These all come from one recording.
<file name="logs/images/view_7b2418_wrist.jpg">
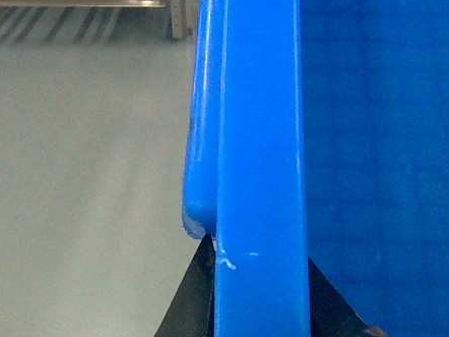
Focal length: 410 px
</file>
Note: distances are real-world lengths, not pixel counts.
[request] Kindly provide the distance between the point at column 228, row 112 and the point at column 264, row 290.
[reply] approximately 30 millimetres
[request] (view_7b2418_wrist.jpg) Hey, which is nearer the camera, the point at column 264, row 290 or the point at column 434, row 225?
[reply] the point at column 264, row 290
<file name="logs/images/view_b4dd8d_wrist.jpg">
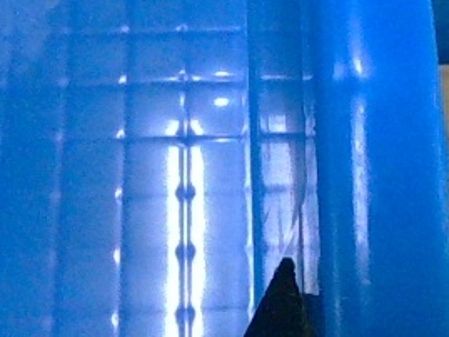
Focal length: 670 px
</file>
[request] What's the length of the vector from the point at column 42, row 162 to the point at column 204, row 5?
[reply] approximately 83 millimetres
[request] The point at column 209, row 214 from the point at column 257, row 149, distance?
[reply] approximately 29 millimetres
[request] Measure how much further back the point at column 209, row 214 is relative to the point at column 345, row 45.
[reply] approximately 155 millimetres
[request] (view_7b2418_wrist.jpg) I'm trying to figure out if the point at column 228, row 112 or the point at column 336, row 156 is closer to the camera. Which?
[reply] the point at column 228, row 112
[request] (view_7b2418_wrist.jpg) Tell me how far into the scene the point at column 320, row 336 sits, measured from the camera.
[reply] approximately 76 millimetres
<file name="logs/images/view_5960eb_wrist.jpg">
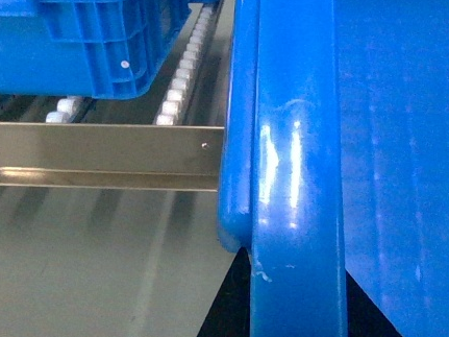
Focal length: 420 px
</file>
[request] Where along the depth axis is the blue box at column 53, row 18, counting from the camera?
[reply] approximately 533 millimetres
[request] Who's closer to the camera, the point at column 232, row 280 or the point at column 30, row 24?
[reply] the point at column 232, row 280
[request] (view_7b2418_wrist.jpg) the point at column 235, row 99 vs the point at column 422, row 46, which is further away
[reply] the point at column 422, row 46
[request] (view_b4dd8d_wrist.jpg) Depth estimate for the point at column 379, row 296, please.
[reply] approximately 75 millimetres
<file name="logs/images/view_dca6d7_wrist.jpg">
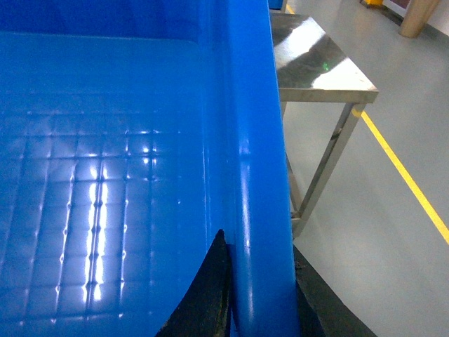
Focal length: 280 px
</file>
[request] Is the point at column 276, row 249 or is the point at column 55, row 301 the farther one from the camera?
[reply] the point at column 55, row 301
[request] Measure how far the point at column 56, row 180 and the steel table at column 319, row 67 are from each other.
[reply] approximately 785 millimetres
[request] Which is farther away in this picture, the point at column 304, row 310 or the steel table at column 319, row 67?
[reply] the steel table at column 319, row 67
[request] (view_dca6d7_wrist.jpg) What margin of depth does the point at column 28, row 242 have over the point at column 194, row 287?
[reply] approximately 145 millimetres
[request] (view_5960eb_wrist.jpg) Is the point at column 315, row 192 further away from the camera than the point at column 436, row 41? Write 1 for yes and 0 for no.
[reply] 0
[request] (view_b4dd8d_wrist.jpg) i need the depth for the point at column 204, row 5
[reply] approximately 258 millimetres
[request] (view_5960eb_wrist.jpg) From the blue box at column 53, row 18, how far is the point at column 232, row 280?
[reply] approximately 544 millimetres
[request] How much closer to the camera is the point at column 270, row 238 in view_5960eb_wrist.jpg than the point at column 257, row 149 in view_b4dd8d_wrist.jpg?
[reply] 163 millimetres
